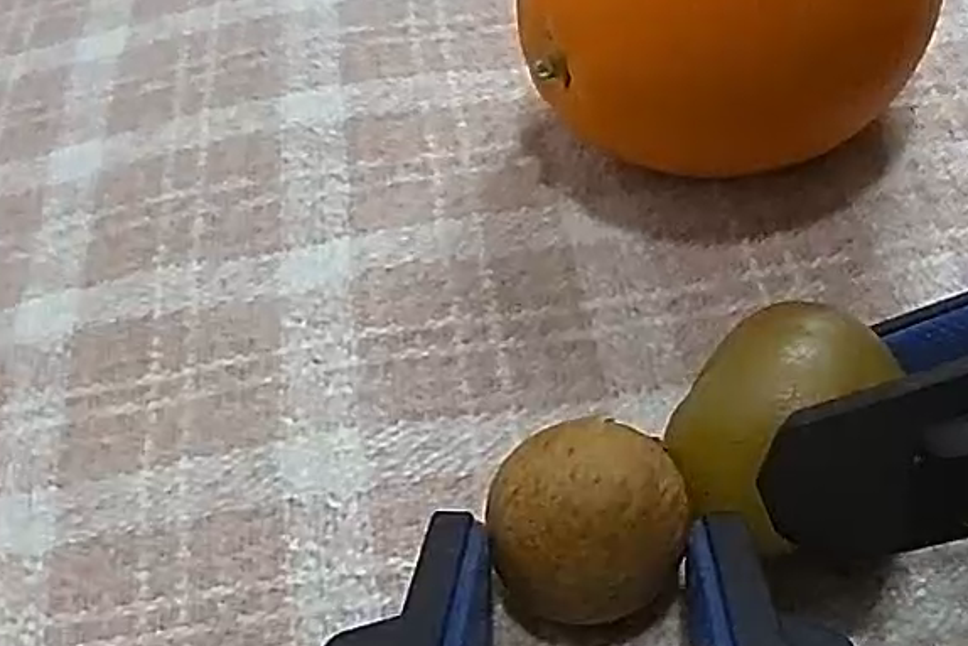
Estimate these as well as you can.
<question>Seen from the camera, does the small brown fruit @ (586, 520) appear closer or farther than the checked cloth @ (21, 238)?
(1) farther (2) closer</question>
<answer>(2) closer</answer>
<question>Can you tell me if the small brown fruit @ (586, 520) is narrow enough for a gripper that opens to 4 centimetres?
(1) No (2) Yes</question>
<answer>(2) Yes</answer>
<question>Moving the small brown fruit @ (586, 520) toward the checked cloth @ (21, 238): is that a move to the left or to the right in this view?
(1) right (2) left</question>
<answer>(2) left</answer>
